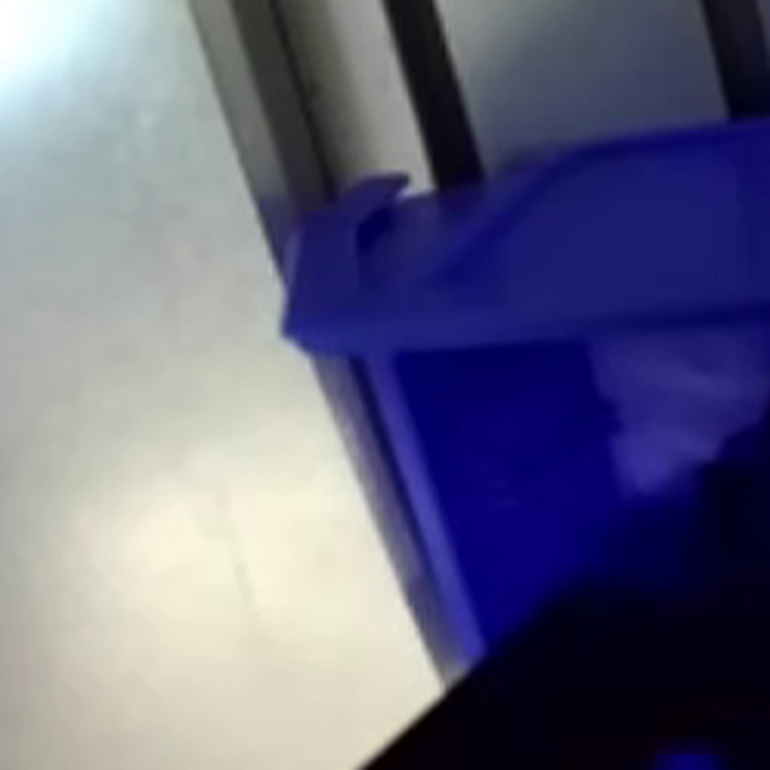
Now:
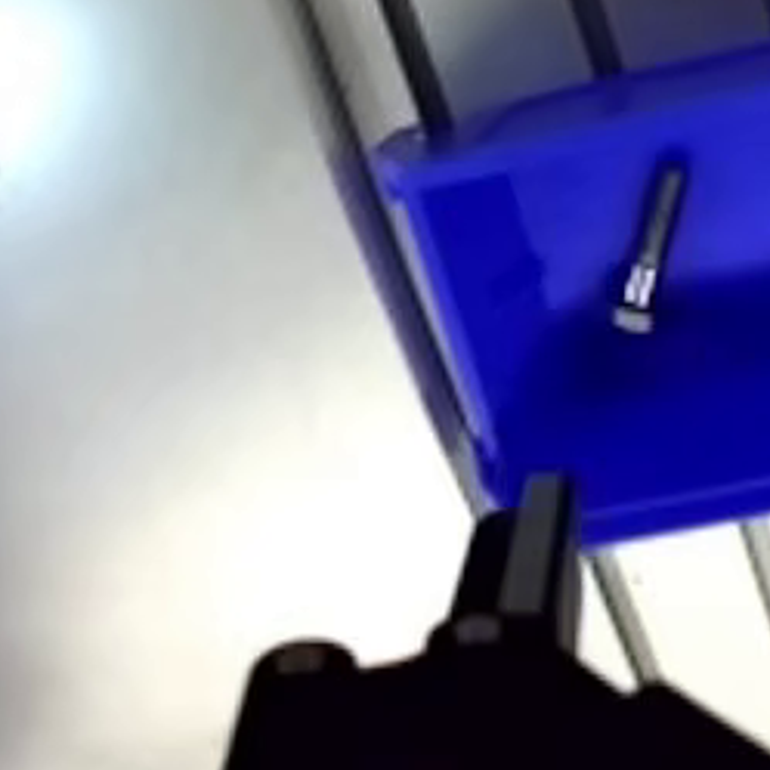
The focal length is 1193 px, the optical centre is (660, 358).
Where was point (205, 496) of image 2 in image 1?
[119, 643]
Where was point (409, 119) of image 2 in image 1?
[409, 154]
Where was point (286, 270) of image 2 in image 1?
[207, 372]
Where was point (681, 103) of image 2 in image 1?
out of view
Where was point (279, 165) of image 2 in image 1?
[194, 212]
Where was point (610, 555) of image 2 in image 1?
out of view
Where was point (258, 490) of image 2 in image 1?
[186, 652]
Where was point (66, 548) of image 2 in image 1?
out of view
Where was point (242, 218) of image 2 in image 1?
[144, 285]
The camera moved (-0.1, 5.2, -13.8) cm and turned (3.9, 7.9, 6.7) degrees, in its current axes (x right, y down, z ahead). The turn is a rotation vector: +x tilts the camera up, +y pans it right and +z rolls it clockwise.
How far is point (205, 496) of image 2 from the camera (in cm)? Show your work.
Same point in image 1: (119, 643)
Lens distortion: too large to triangulate
Depth by eye ≈ 35.8 cm
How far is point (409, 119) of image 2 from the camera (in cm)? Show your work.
Same point in image 1: (409, 154)
Lens distortion: too large to triangulate
Depth by eye ≈ 32.3 cm
